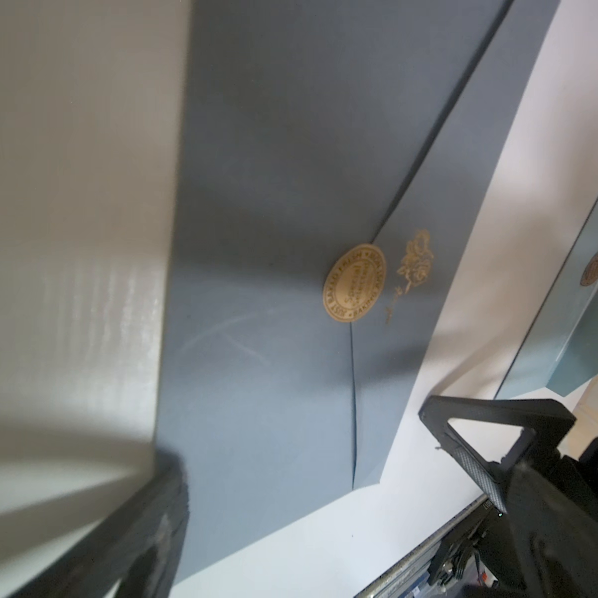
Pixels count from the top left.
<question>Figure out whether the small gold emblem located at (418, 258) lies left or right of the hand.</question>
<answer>Right</answer>
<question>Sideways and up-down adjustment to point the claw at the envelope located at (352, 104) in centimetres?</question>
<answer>Right by 0.1 centimetres; up by 9.1 centimetres</answer>
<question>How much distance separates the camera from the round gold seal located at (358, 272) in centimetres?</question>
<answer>Around 11.1 centimetres</answer>
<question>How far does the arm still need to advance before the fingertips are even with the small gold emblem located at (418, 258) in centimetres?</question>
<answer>Around 5.8 centimetres</answer>
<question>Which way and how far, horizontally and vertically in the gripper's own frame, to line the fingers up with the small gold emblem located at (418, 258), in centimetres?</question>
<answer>Right by 2.6 centimetres; up by 4.3 centimetres</answer>
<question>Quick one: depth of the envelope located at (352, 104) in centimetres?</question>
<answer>Around 8.4 centimetres</answer>
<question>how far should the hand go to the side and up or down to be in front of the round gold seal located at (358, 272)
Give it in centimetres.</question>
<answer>Right by 0.3 centimetres; up by 4.5 centimetres</answer>
